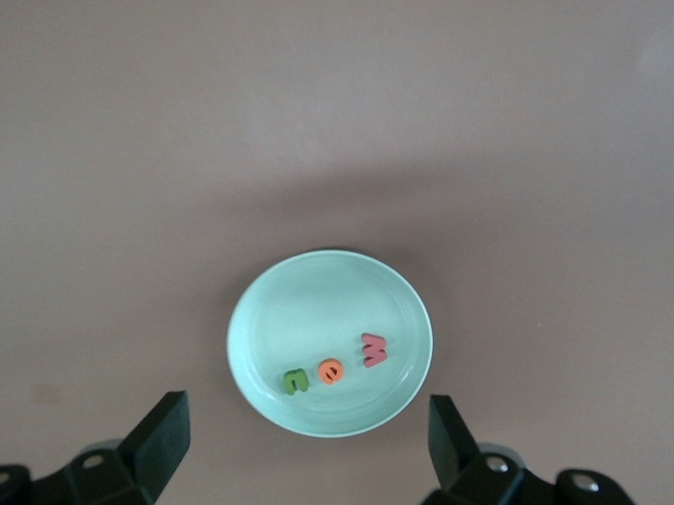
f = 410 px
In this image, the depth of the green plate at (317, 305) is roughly forty-one centimetres.
